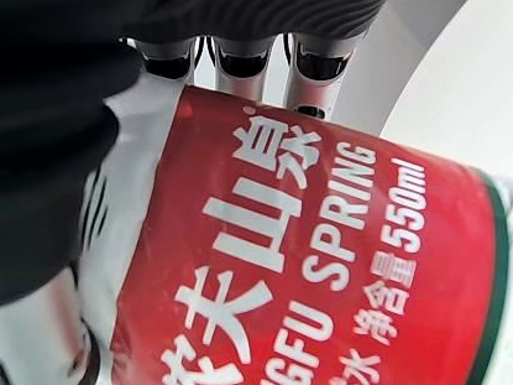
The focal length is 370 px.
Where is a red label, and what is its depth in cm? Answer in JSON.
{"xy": [297, 275], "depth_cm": 7.6}
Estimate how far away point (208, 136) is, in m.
0.089
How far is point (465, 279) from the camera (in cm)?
7.4
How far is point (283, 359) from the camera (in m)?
0.074
